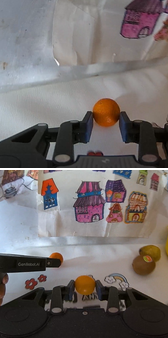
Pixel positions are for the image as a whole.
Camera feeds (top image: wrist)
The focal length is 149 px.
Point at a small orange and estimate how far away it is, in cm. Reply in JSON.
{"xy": [106, 115], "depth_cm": 14.5}
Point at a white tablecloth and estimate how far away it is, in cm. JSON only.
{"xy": [24, 110], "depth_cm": 14.6}
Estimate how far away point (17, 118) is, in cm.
13.5
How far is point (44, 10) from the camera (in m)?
0.126
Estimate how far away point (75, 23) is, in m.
0.148
